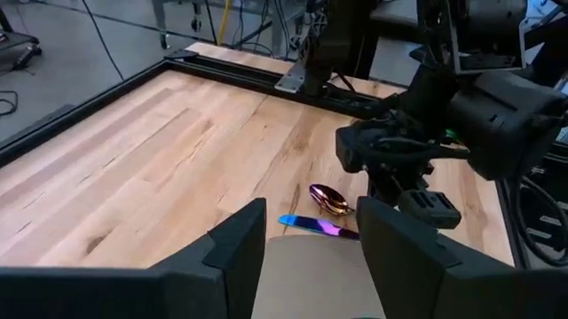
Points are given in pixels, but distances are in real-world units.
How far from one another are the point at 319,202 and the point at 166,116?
0.347 m

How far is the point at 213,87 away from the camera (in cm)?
65.3

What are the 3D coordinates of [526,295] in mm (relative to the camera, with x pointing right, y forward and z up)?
(34, 40, -19)

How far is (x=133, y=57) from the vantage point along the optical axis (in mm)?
2539

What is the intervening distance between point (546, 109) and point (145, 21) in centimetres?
383.8

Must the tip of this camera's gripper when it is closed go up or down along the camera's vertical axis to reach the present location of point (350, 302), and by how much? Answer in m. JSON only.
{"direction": "down", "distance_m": 0.138}

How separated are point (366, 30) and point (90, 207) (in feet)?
2.591

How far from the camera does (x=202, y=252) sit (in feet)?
0.208

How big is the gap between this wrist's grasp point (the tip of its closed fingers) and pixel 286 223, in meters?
0.290

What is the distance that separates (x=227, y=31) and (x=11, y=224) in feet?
10.099

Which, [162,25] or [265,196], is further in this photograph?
[162,25]

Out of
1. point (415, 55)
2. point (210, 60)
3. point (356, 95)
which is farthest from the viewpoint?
point (210, 60)

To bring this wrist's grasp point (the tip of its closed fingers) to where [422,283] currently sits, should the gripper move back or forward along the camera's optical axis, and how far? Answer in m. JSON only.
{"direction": "back", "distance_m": 0.045}

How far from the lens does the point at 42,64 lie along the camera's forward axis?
2313 millimetres

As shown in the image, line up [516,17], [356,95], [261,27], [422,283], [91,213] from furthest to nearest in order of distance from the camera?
[261,27] → [356,95] → [91,213] → [516,17] → [422,283]

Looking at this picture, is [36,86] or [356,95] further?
[36,86]

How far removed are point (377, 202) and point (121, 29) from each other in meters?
3.687

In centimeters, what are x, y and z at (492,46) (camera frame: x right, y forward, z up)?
(18.0, 24.9, 10.2)

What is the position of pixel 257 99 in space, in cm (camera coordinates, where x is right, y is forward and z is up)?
(-6.3, 62.8, 13.8)

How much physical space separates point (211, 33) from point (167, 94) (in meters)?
2.803

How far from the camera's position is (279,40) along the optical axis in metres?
2.634

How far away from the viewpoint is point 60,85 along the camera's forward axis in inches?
82.41

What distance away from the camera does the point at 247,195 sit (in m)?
0.424

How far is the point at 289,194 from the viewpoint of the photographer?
43.2 centimetres

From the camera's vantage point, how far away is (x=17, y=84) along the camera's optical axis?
2.059m

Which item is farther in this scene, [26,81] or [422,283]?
[26,81]

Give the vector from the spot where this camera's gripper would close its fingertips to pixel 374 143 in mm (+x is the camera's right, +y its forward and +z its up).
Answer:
(81, 188, 39)
